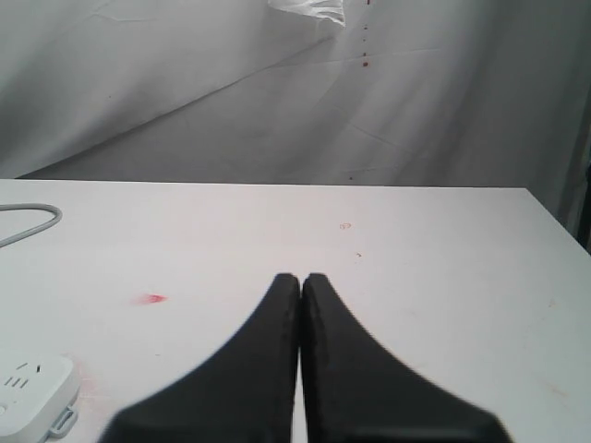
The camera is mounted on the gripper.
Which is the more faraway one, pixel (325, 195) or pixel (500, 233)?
Pixel (325, 195).
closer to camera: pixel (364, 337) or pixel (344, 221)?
Pixel (364, 337).
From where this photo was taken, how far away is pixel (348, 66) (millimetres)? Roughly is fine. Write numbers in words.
Nine hundred five millimetres.
